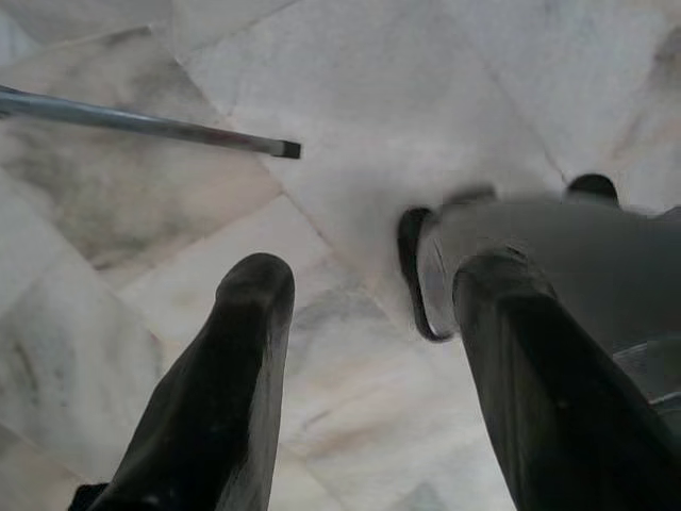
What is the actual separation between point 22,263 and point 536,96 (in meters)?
0.761

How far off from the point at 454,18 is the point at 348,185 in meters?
0.249

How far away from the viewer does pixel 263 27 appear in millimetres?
550

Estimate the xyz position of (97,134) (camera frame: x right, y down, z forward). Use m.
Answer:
(-0.335, -0.170, 0.580)

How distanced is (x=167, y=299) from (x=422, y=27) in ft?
1.683

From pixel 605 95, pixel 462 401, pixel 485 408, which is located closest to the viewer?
pixel 485 408

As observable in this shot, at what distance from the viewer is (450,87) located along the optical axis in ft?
1.819

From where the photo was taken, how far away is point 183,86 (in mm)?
567

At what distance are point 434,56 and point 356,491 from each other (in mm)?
650

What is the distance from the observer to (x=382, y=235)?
602mm

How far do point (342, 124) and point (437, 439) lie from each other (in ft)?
1.625

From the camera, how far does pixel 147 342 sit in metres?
0.646

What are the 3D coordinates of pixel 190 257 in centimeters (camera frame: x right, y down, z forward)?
(-21.7, -0.3, 61.3)

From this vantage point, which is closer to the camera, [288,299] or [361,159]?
[288,299]

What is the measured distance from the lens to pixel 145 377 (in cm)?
65.9

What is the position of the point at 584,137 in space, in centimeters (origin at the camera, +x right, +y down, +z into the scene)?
(32.1, -16.1, 56.3)

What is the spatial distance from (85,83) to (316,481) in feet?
2.202

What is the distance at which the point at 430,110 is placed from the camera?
561 millimetres

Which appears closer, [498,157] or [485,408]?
[485,408]

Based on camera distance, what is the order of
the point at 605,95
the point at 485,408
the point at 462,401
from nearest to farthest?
1. the point at 485,408
2. the point at 605,95
3. the point at 462,401

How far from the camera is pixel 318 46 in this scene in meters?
0.551

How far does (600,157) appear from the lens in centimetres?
56.9
